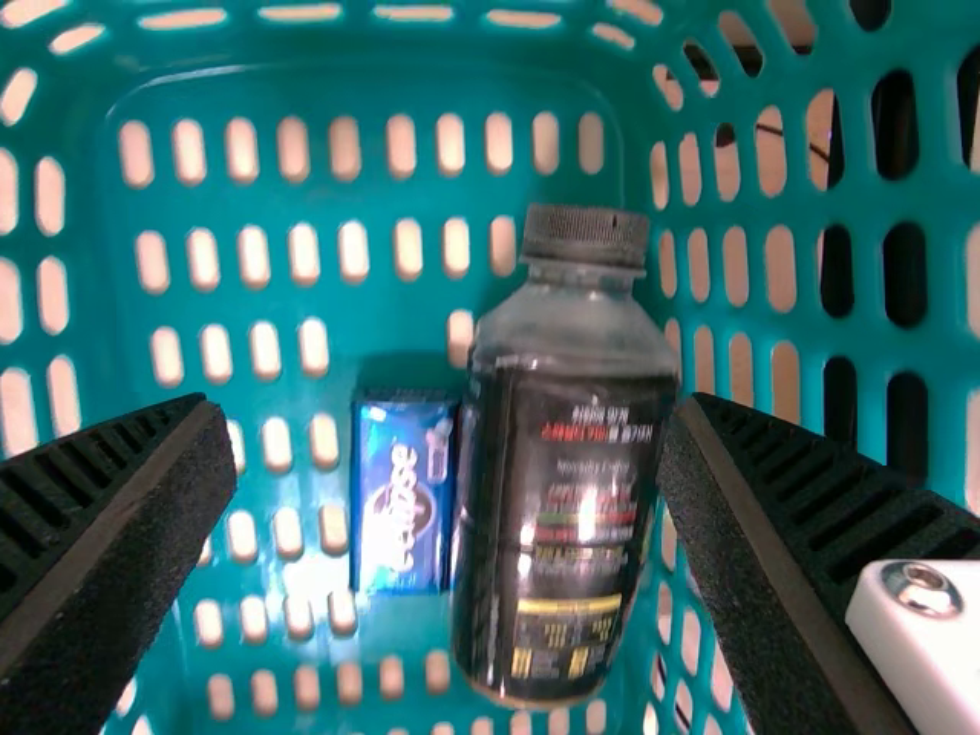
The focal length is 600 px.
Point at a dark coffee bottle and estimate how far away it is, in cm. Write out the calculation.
Location: (562, 506)
Edge pixels: (509, 705), (605, 209)
Span in the image = √((605 − 509)² + (705 − 209)²) = 505 px
Real span ≈ 16.2 cm
Depth = focal length × real span / span in the image = 600 × 16.2 / 505 = 19.2 cm
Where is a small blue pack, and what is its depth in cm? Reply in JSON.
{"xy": [405, 495], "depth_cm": 21.8}
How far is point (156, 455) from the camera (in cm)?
9.6
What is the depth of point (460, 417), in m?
0.217
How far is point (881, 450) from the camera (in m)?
0.132
